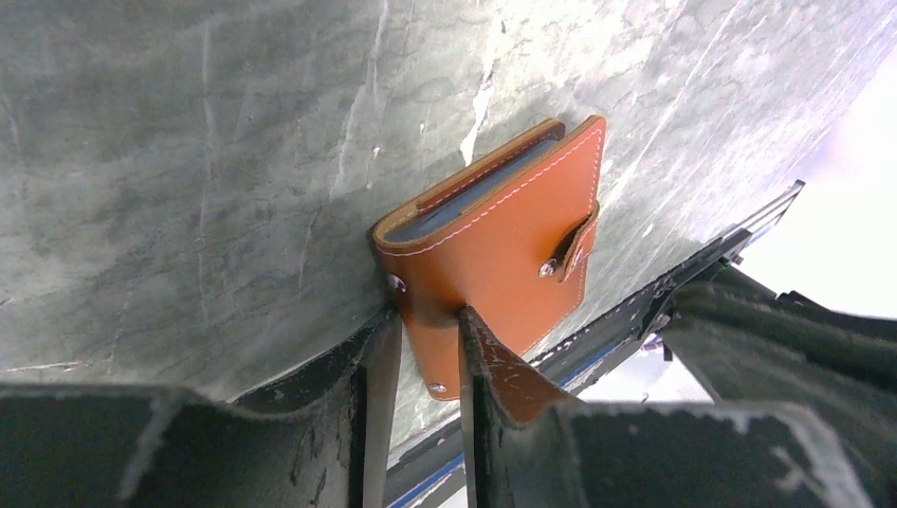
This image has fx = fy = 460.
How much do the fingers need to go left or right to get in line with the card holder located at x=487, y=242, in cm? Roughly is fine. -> Right: 2 cm
